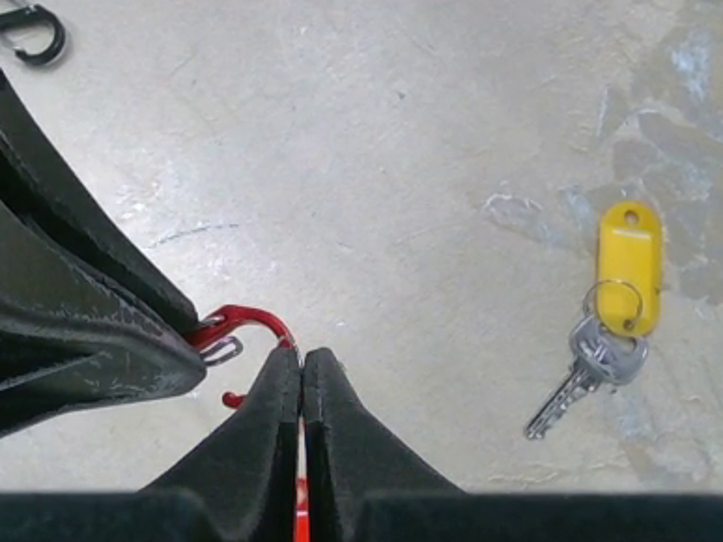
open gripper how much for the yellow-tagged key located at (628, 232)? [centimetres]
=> 2.1 centimetres
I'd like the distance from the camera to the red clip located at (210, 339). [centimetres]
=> 15.9 centimetres
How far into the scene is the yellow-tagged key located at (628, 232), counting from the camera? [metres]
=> 0.260 metres
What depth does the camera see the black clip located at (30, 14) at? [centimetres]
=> 29.0 centimetres
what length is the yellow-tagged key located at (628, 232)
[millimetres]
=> 49 millimetres
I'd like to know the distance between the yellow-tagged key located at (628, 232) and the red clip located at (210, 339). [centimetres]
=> 17.2 centimetres
